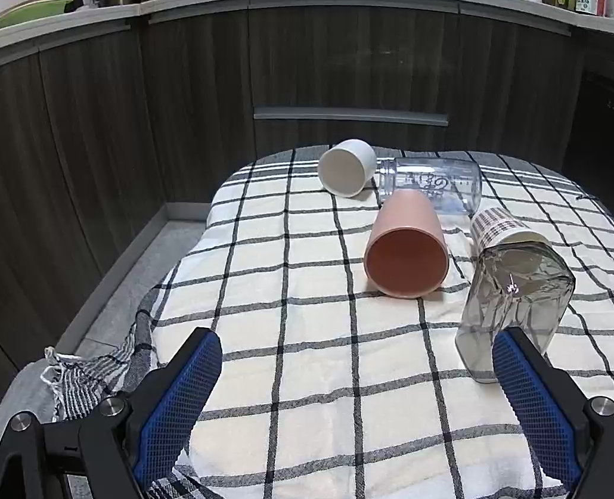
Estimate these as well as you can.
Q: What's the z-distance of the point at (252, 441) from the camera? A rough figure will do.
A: 22 centimetres
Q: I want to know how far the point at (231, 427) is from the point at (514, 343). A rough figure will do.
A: 20 centimetres
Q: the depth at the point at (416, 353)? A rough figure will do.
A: 27 centimetres
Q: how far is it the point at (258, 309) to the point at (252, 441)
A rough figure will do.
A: 13 centimetres
